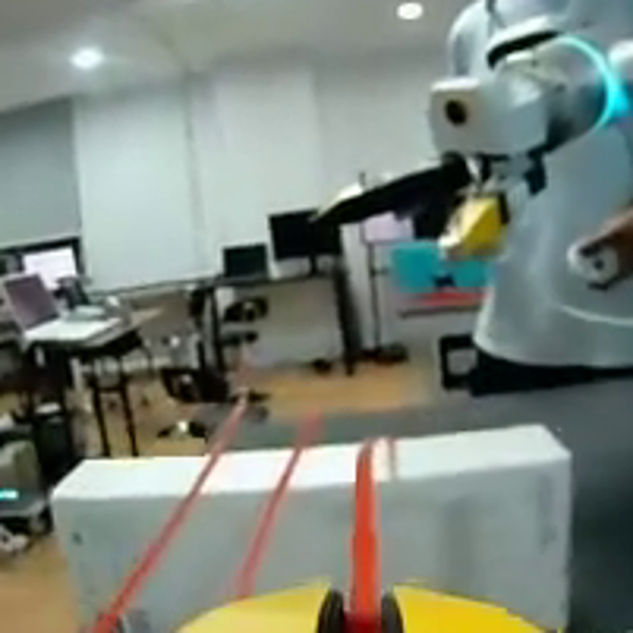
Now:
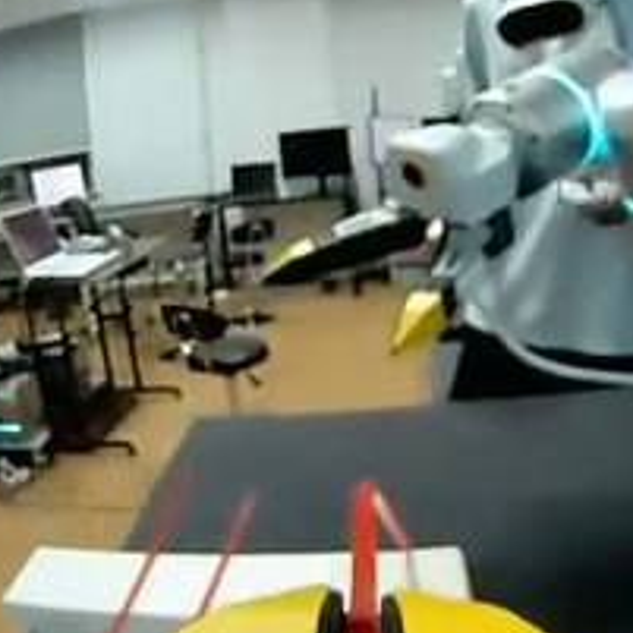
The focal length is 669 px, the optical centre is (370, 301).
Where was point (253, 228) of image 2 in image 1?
[246, 307]
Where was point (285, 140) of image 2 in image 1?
[275, 221]
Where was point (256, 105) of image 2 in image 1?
[245, 187]
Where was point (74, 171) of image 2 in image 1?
[65, 255]
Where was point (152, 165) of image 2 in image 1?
[142, 249]
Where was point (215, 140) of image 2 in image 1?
[205, 224]
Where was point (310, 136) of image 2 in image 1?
[299, 217]
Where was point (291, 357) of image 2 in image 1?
hidden
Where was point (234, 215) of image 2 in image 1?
[226, 296]
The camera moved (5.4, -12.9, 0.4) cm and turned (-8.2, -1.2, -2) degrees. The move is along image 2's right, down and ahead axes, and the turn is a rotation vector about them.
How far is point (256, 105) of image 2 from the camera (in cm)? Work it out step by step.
Same point in image 1: (245, 187)
Lens distortion: too large to triangulate
Depth ≈ 471.5 cm
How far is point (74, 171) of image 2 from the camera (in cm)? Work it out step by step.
Same point in image 1: (65, 255)
Lens distortion: too large to triangulate
Depth ≈ 487.8 cm
